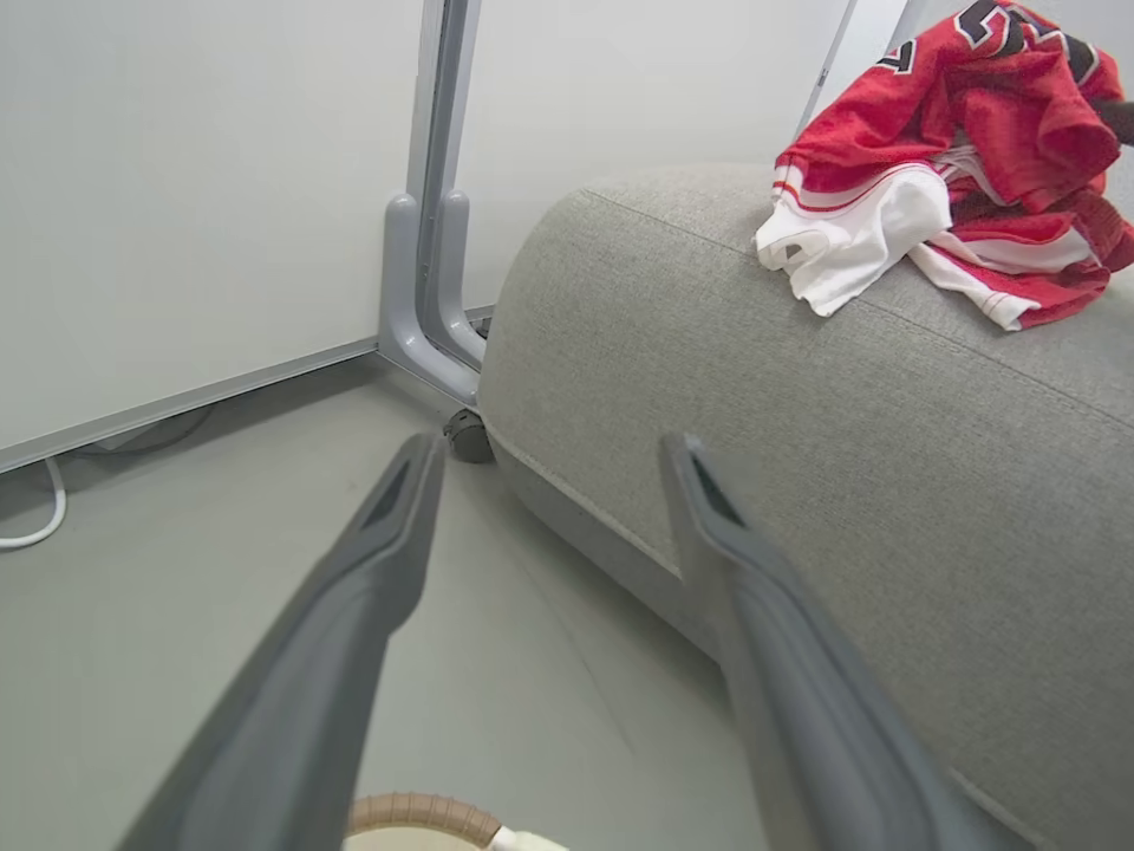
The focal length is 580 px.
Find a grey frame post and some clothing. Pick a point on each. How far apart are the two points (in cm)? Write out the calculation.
Grey frame post: pixel (429, 294), depth ≈ 71.8 cm
Clothing: pixel (972, 153), depth ≈ 32.5 cm
Offset across the image ≈ 40.6 cm
Depth offset = 71.8 - 32.5 = 39.3 cm
Straight-line distance = sqrt(offset across the image^2 + depth offset^2) = sqrt(40.6^2 + 39.3^2) = 56.5 cm
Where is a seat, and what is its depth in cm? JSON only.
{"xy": [995, 495], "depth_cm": 27.8}
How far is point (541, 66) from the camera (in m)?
0.680
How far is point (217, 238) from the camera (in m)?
0.476
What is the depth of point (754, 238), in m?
0.360
